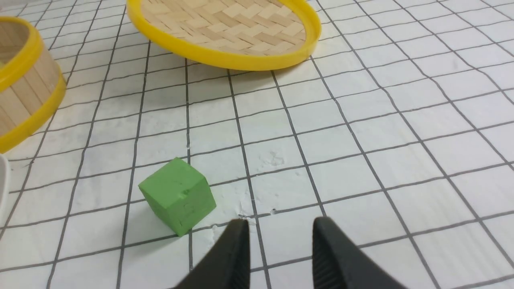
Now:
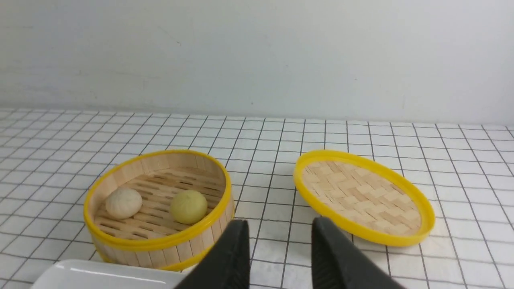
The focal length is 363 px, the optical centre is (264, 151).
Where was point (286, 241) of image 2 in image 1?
[140, 92]
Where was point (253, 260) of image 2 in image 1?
[96, 121]
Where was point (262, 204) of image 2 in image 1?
[104, 66]
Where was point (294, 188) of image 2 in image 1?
[148, 41]
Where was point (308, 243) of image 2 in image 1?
[171, 86]
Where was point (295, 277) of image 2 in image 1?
[156, 122]
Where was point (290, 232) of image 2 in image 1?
[146, 83]
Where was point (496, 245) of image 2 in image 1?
[393, 28]
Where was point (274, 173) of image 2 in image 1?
[121, 34]
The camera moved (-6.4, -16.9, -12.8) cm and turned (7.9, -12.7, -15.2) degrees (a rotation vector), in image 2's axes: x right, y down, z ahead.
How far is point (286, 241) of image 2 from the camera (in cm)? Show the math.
Same point in image 1: (140, 92)
Lens distortion: small
Without the rotation = (140, 92) rotated by (-7.9, 12.7, 15.2) degrees = (237, 125)
Shift in y = 125 - 241 = -116 px
Pixels from centre = 125 - 151 = -26 px
Depth = (focal length · move down - pixels from centre · move ahead) / shift = (363 · (-16.9) - (-26) · (-12.8)) / (-116) = (-6134.7 - 332.8) / (-116) = -6467.5 / (-116) = 55.8 cm
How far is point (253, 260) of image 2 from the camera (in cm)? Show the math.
Same point in image 1: (96, 121)
Lens distortion: small
Without the rotation = (96, 121) rotated by (-7.9, 12.7, 15.2) degrees = (192, 142)
Shift in y = 142 - 260 = -118 px
Pixels from centre = 142 - 151 = -9 px
Depth = (focal length · move down - pixels from centre · move ahead) / shift = (363 · (-16.9) - (-9) · (-12.8)) / (-118) = (-6134.7 - 115.2) / (-118) = -6249.9 / (-118) = 53.0 cm
